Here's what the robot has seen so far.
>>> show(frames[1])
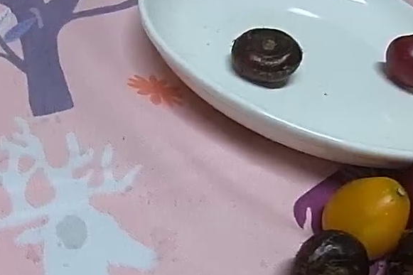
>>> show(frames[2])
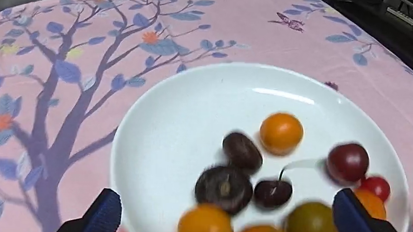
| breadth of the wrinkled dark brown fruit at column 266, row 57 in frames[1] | 4 centimetres |
